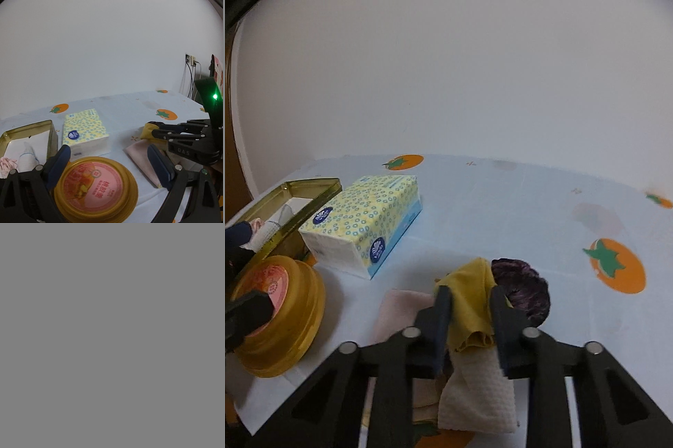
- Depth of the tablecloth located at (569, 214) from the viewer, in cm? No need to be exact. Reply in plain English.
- I'd estimate 25cm.
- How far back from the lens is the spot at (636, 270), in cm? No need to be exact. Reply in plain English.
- Somewhere near 16cm.
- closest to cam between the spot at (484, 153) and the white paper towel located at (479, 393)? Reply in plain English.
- The white paper towel located at (479, 393), I think.
